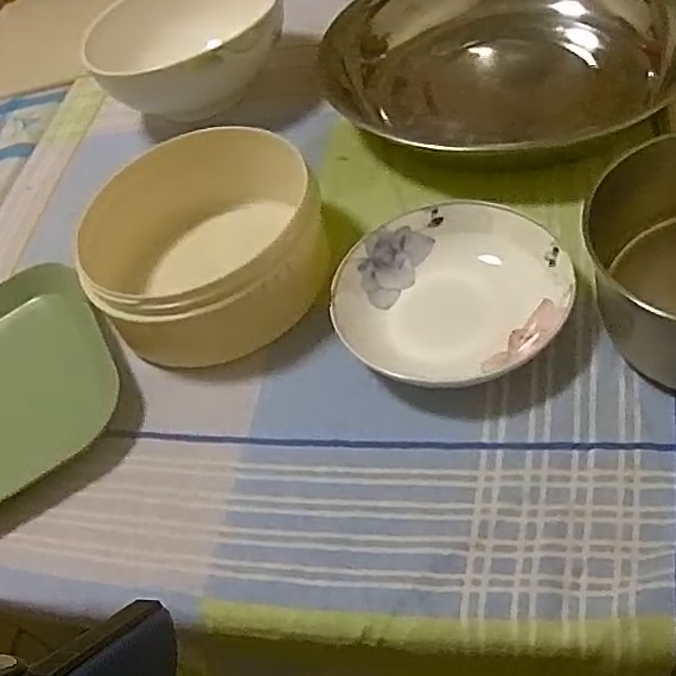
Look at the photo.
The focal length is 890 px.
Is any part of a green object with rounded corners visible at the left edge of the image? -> Yes, it is.
How far is the small flowered dish at pixel (453, 291) located from the cream round bowl at pixel (198, 249)? Answer in centimeters. Digits only. -> 14.1
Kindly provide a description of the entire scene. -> A table is covered with a checked cloth in blue, green and pale tones. On it stand a white bowl, a cream round container, a shallow dish with a floral pattern, a wide shiny metal basin, a deeper metal vessel and a green tray-like object. A dark object is partly visible at the lower left edge.
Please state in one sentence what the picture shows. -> The picture shows several empty bowls, dishes and other containers arranged on a table covered with a patterned cloth.
Planning a pinch grasp on the small flowered dish at pixel (453, 291): how wide is it? Answer in centimeters. Digits only. -> 10.3
How far does the camera sit from the small flowered dish at pixel (453, 291)? Answer in centimeters. Digits only. -> 39.5
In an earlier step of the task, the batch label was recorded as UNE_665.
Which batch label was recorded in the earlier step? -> The recorded batch label was UNE_665.
